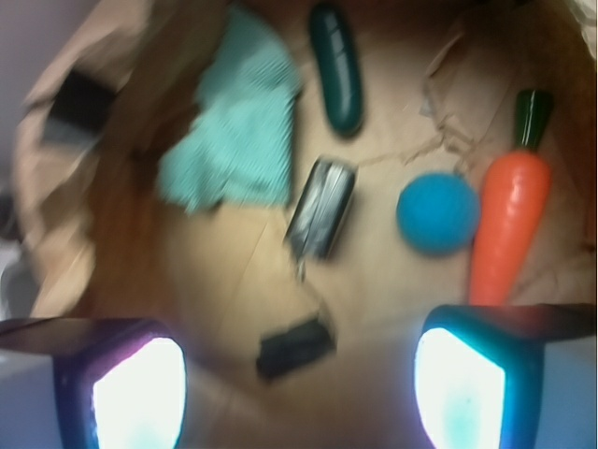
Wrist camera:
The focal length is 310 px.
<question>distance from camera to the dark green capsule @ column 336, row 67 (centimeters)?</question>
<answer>Looks like 16.7 centimeters.</answer>
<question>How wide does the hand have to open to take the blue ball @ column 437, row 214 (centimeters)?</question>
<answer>Around 3.7 centimeters across.</answer>
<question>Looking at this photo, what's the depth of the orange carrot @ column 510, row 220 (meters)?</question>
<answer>About 0.137 meters.</answer>
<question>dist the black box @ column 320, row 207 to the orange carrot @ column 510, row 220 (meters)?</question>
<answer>About 0.088 meters apart.</answer>
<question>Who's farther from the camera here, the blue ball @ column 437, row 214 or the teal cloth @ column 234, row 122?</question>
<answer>Probably the teal cloth.</answer>
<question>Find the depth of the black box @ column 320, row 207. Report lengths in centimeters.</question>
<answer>Depth: 15.2 centimeters.</answer>
